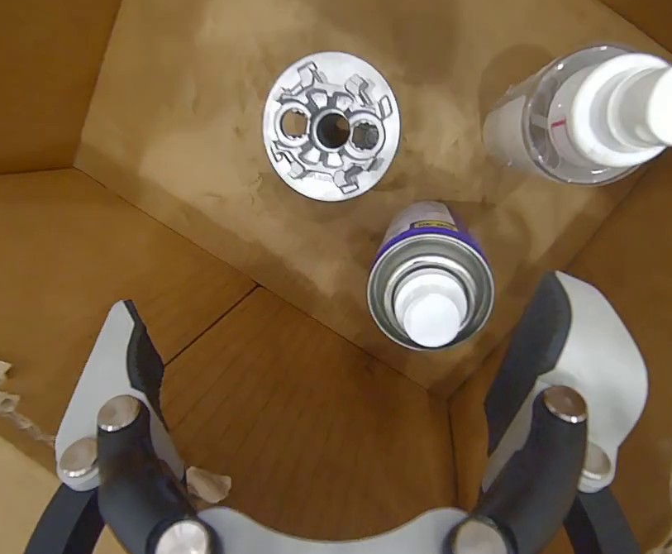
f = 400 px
For the purple-labelled spray can at (430, 293) versus the round metal disc at (330, 127), closer to the camera is the purple-labelled spray can.
For the spot at pixel (631, 403) versus the spot at pixel (212, 339), closer to the camera is the spot at pixel (631, 403).
For the spot at pixel (236, 107) versus the spot at pixel (421, 478), closer to the camera is the spot at pixel (421, 478).
The vector from the purple-labelled spray can at (430, 293) to the spot at pixel (226, 71) has a length of 17.7 centimeters.
A string stretched from the spot at pixel (236, 107) to the round metal disc at (330, 127) would measure 8.3 centimeters.
